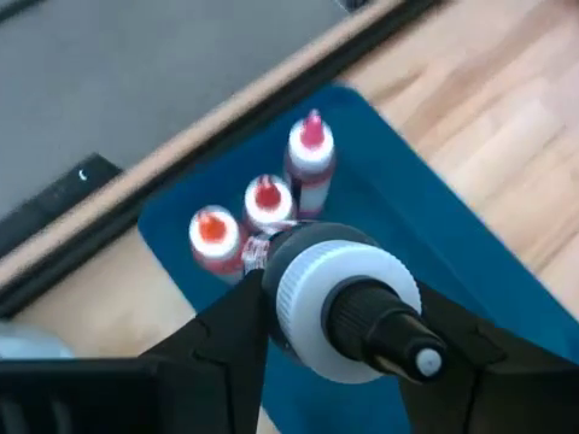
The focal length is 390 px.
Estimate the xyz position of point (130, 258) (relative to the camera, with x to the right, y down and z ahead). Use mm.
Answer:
(-128, 34, 316)

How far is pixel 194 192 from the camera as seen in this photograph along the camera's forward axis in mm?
276

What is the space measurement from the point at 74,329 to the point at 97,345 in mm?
22

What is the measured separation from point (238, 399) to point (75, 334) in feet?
0.921

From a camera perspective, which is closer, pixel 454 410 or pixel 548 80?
pixel 454 410

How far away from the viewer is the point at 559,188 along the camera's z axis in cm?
34.0

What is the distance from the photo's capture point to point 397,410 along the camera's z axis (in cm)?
28.2

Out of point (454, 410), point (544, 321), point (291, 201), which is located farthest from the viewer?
point (544, 321)

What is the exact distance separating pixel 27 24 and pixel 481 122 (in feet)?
5.391

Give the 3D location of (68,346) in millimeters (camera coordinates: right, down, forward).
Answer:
(-166, 97, 292)

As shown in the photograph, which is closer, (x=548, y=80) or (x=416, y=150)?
(x=416, y=150)

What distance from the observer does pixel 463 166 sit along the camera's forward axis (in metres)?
0.345

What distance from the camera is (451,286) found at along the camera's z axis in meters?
0.310

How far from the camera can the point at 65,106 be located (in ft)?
4.273

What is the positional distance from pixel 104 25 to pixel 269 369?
4.963 feet

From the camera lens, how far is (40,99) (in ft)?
4.302

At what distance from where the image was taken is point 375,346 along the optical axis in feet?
0.204

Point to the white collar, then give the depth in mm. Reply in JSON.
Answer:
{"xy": [304, 300], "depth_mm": 74}
